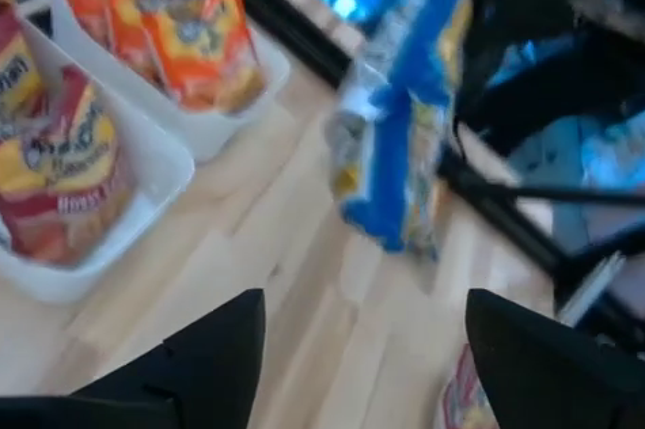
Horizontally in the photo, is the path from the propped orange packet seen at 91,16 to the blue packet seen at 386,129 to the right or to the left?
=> right
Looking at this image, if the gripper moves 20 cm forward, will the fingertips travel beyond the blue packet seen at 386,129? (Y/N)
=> Y
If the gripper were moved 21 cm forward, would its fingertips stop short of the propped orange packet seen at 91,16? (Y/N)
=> Y
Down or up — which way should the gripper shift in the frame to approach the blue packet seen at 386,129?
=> up
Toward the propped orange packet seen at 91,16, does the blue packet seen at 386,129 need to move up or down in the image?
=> up
